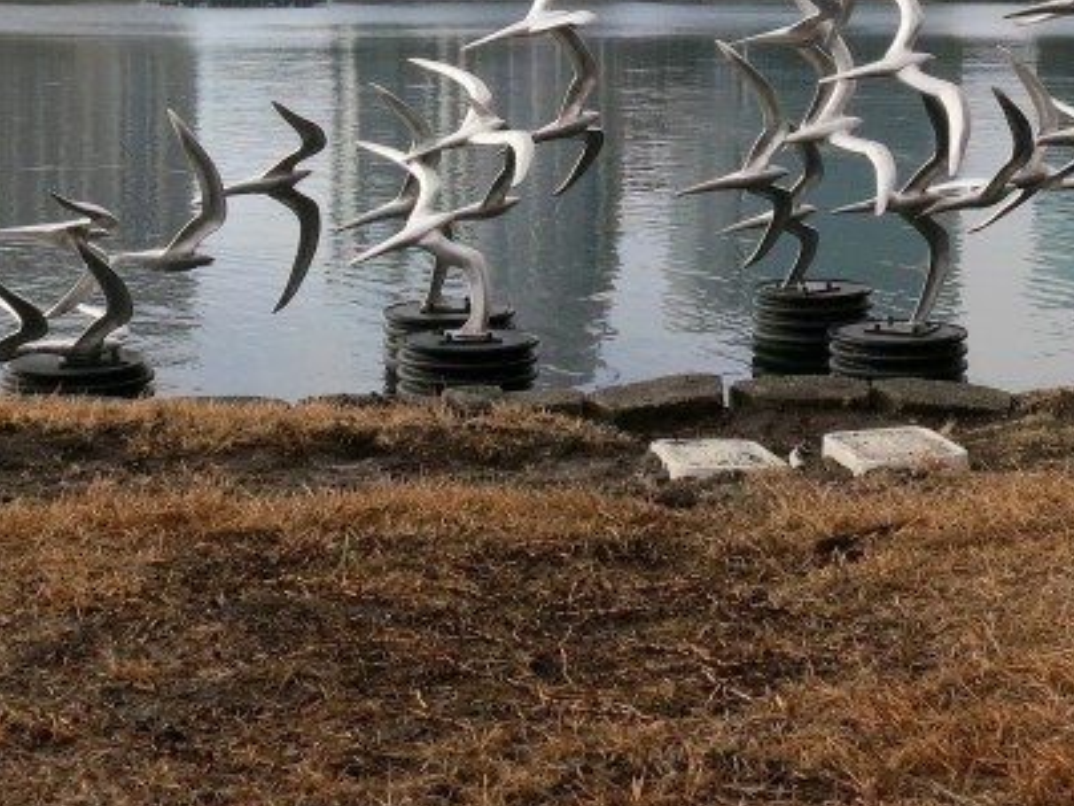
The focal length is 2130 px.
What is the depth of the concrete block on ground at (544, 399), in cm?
900.4
